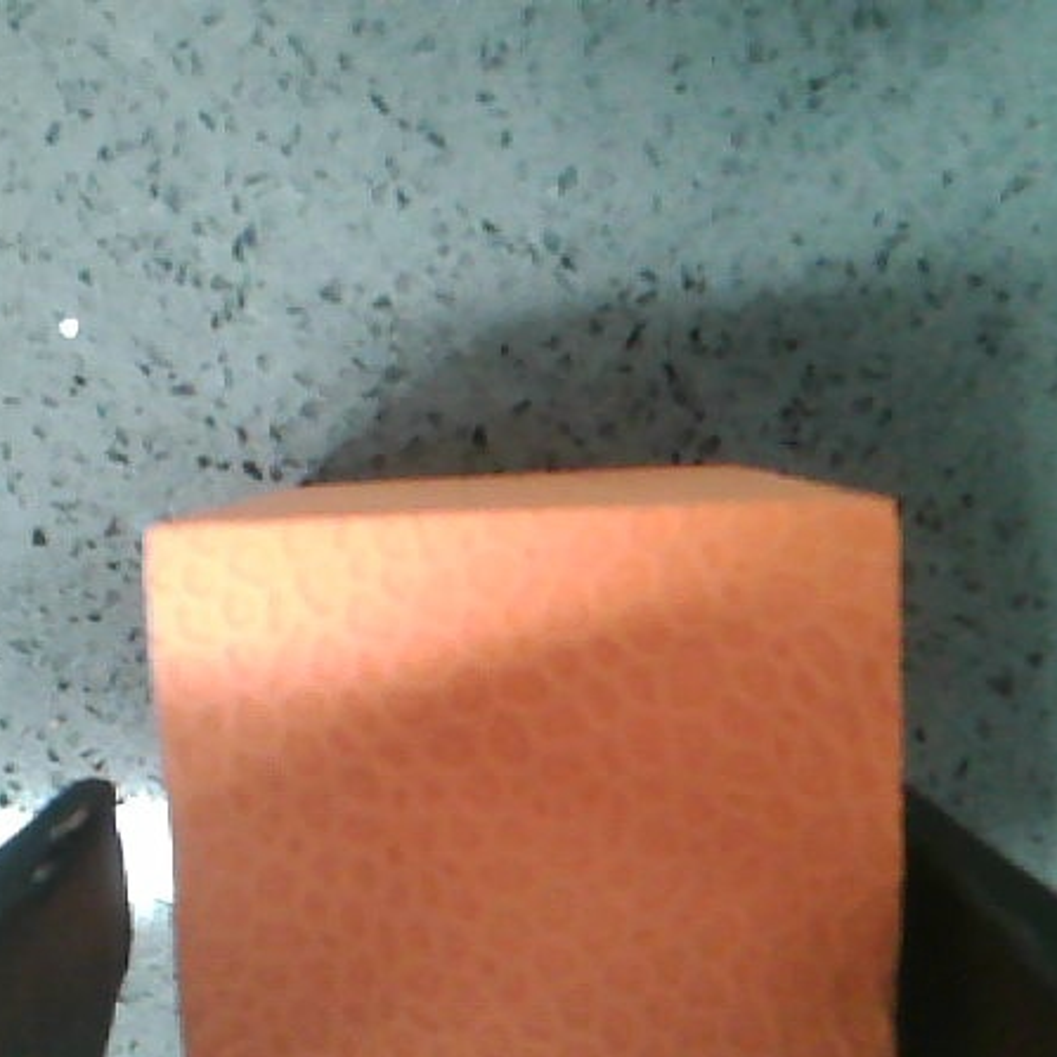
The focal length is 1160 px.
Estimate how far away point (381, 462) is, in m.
0.15
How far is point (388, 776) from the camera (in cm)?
9.4
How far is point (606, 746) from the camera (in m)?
0.09
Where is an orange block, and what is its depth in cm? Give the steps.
Pixel: (535, 750)
Endpoints: (173, 801), (899, 801)
Apparent size = 899 - 173 = 726 px
Real size ≈ 5.8 cm
Depth = focal length * real size / apparent size = 1160 * 5.8 / 726 = 9.3 cm
